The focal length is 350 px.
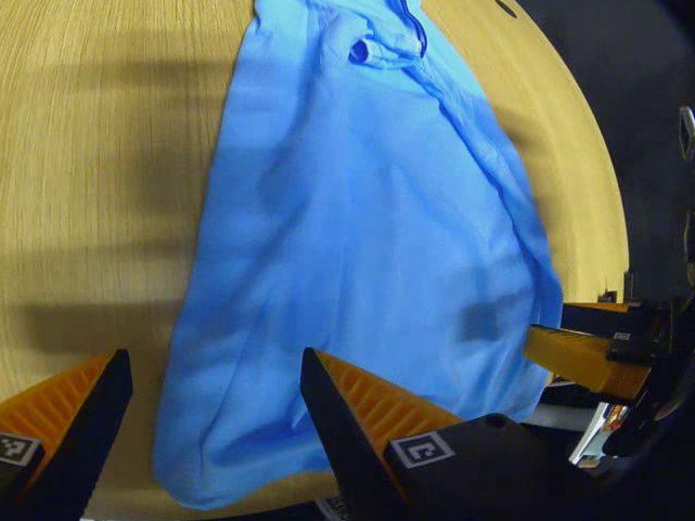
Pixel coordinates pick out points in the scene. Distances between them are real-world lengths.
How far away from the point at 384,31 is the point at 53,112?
0.254 metres

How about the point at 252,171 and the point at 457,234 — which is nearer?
the point at 252,171

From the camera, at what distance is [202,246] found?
167 millimetres

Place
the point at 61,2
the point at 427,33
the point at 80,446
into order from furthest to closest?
the point at 427,33
the point at 61,2
the point at 80,446

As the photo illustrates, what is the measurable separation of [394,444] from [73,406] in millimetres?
98

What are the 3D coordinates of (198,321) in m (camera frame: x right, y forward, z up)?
(-0.073, 0.163, -0.037)

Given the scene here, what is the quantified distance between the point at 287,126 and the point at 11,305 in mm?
200

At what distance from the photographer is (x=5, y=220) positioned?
0.376 feet

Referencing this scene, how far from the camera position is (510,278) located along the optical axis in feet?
0.923

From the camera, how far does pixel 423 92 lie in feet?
0.840

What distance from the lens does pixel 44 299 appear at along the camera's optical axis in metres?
0.125

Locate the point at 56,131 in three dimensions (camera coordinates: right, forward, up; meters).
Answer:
(-0.156, 0.130, 0.083)

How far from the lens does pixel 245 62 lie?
186 mm

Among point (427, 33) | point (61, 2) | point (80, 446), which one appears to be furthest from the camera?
point (427, 33)

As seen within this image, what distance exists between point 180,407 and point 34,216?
143 millimetres

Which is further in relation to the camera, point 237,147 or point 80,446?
point 237,147

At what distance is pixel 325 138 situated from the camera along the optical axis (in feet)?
0.656

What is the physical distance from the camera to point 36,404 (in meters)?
0.069

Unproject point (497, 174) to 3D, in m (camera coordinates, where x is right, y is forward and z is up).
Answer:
(0.136, 0.277, 0.076)

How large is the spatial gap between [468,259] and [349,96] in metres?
0.156

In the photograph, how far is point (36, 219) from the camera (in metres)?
0.124

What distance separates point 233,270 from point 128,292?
57 millimetres

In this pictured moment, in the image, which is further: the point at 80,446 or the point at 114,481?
the point at 114,481
